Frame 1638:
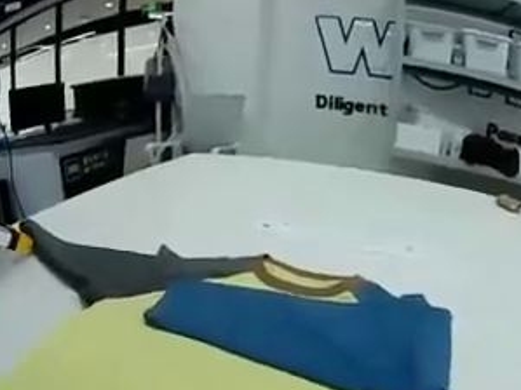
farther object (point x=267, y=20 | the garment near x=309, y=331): point x=267, y=20
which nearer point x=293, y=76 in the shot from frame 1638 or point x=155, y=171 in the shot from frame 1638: point x=155, y=171 in the shot from frame 1638
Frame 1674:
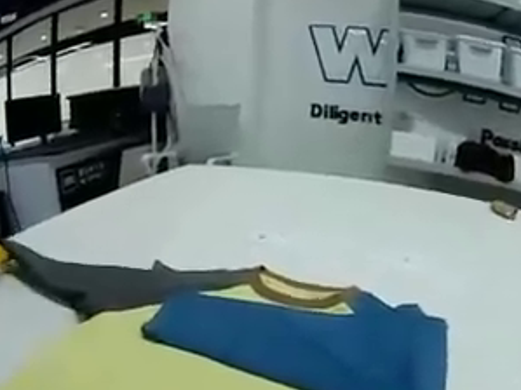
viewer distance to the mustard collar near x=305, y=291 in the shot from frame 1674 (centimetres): 41.4
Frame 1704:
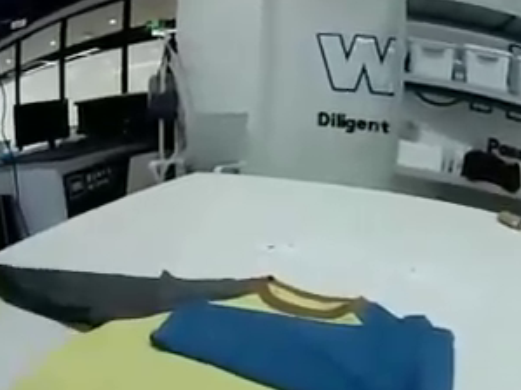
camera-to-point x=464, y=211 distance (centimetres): 92.9
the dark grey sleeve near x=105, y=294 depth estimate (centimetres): 41.1
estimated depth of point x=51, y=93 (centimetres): 405.7
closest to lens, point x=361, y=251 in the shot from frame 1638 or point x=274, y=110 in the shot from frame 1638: point x=361, y=251 in the shot from frame 1638
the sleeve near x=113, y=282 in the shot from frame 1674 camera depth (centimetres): 42.2
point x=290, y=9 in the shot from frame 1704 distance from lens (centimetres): 260.6
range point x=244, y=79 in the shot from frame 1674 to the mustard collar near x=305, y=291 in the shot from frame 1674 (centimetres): 231.3
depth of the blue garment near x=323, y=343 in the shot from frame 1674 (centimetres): 30.9
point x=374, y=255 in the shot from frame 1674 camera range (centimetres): 53.7
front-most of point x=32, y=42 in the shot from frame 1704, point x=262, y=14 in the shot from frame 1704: point x=262, y=14 in the shot from frame 1704
